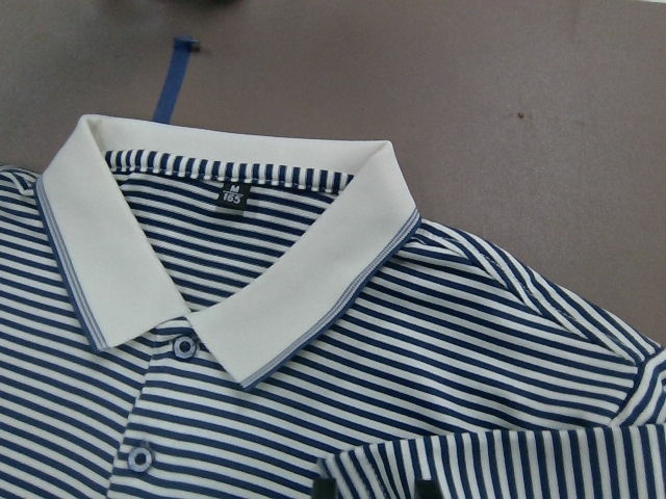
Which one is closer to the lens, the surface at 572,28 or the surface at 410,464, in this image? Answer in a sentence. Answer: For the surface at 572,28 versus the surface at 410,464, closer to the camera is the surface at 410,464.
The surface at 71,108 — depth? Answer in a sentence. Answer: Relative to the camera, the surface at 71,108 sits at a depth of 10.5 inches.
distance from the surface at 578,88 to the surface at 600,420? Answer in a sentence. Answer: The real-world distance between the surface at 578,88 and the surface at 600,420 is approximately 6.4 inches.
